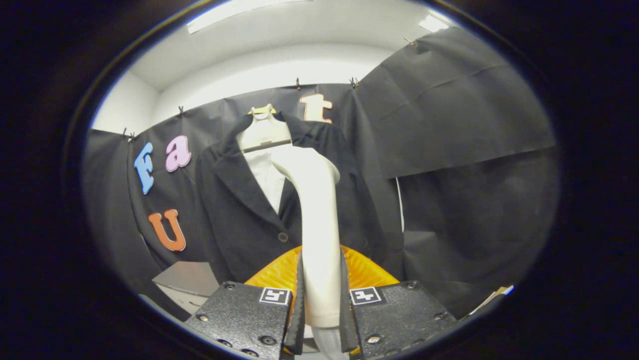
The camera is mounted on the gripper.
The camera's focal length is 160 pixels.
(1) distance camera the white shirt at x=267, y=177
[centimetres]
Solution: 33.7 cm
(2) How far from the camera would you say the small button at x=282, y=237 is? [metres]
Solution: 0.307 m
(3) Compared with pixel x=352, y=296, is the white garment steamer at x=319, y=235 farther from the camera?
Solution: Yep
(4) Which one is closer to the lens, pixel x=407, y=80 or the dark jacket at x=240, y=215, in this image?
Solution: The dark jacket at x=240, y=215
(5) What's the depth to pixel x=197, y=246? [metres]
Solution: 0.622 m
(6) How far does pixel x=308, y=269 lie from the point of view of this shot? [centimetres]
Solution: 9.8 cm
